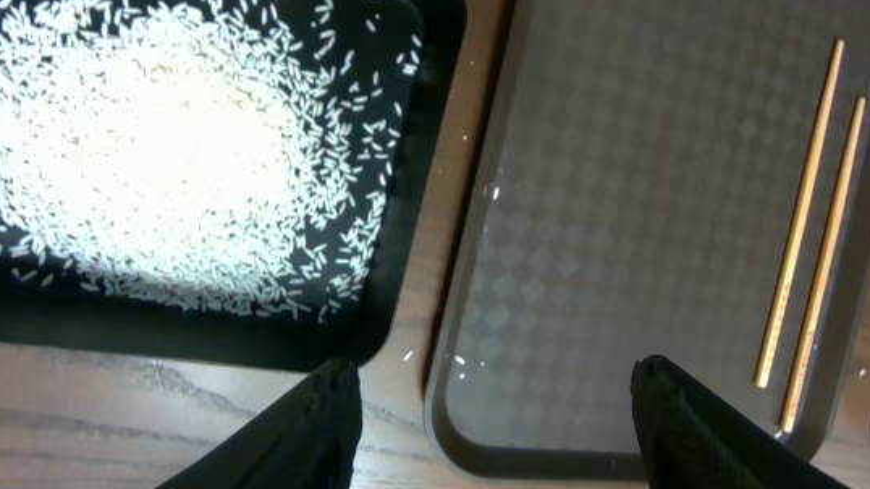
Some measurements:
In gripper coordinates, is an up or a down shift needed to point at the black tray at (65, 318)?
down
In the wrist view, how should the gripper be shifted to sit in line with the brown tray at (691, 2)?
119 mm to the right, 40 mm up
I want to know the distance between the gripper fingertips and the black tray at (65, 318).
207 mm
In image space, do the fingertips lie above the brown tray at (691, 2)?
no
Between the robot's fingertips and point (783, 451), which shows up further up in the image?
the robot's fingertips
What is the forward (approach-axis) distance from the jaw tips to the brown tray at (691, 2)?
260 mm
